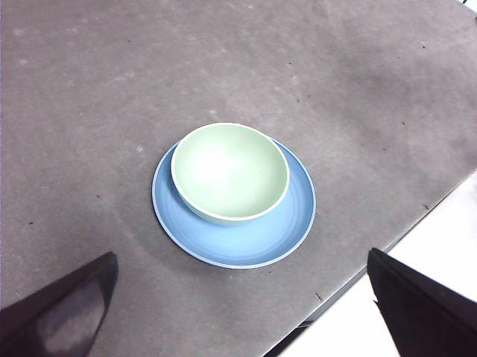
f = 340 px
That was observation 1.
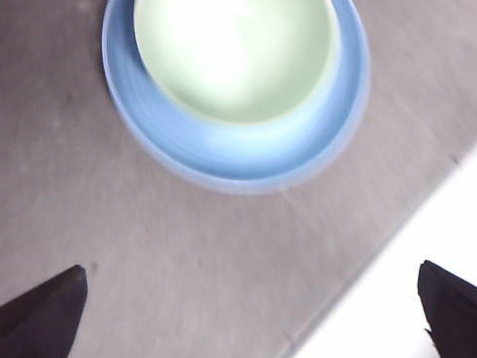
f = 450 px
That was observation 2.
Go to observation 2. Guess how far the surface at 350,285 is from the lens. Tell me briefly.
Somewhere near 374 millimeters.

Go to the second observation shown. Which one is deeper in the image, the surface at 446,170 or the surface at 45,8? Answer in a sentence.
The surface at 446,170 is further away.

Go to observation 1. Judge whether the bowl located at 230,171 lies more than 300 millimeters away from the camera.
yes

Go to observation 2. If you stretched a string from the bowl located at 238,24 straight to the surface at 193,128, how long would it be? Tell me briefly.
Approximately 93 millimeters.

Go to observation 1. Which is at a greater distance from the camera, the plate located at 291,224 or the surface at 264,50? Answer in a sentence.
The surface at 264,50 is further.

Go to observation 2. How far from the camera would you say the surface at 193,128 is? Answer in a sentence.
It's about 339 millimeters away.

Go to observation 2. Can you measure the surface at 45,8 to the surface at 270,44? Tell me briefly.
About 167 millimeters.

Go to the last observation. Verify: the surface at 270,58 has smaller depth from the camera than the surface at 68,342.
no

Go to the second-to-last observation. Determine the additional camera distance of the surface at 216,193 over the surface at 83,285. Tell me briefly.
328 millimeters, approximately.

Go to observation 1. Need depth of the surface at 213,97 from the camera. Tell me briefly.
524 millimeters or so.

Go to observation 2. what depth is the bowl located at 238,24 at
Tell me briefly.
354 millimeters from the camera.

